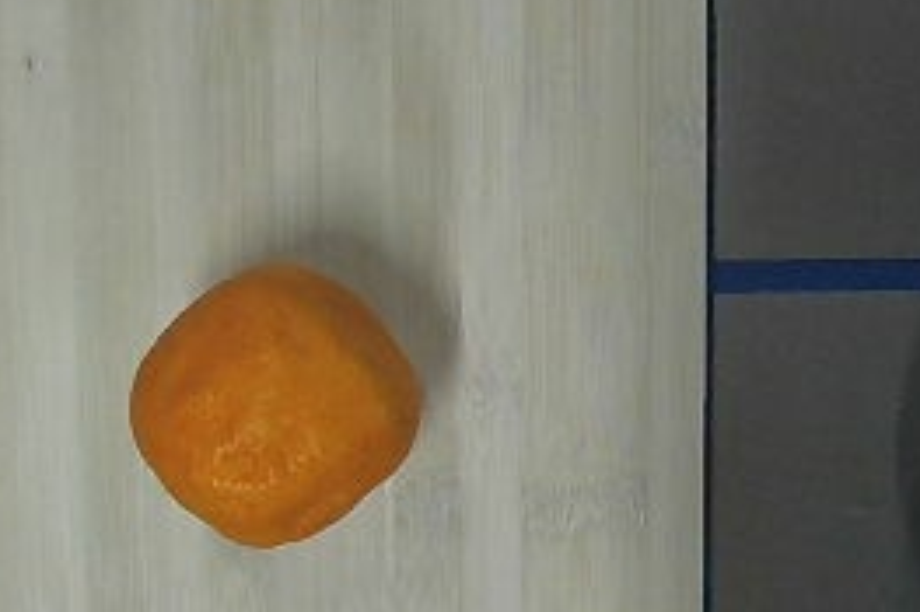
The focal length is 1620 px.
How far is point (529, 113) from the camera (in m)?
0.481
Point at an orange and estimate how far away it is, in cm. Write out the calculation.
Location: (278, 396)
Edge pixels: (179, 500), (372, 308)
Size in the image = √((372 − 179)² + (500 − 308)²) = 272 px
Real size ≈ 7.6 cm
Depth = focal length × real size / size in the image = 1620 × 7.6 / 272 = 45.3 cm
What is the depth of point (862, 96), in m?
0.486
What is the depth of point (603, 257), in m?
0.485
